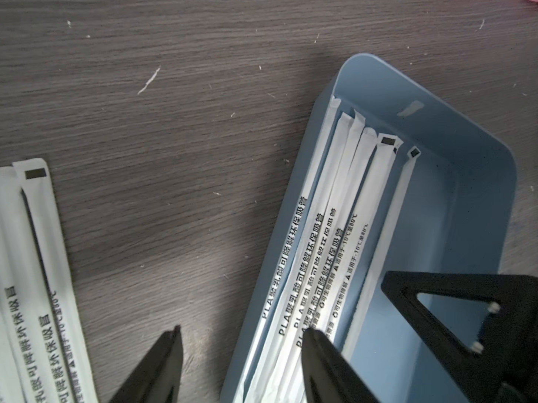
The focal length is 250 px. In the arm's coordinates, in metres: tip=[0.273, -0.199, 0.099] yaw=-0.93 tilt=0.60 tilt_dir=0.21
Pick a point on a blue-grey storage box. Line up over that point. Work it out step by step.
Blue-grey storage box: at (454, 217)
Spot straight below the gripper: (203, 292)
Offset right in the image ≈ 0.232 m
Offset up in the image ≈ 0.050 m
Image right, in the arm's axes = (cos(yaw), sin(yaw)) = (cos(-0.93), sin(-0.93)) = (0.598, -0.802)
Image up, in the arm's axes = (-sin(yaw), cos(yaw)) = (0.802, 0.598)
Move = offset right * image right + offset up * image up = 0.232 * (0.598, -0.802) + 0.050 * (0.802, 0.598) = (0.179, -0.156) m
New position = tip + move = (0.273, -0.199) + (0.179, -0.156) = (0.452, -0.355) m
Distance to move = sqrt(0.179^2 + (-0.156)^2) = 0.237 m
Already lined up (within 0.02 m)? 0.237 >= 0.02, so no
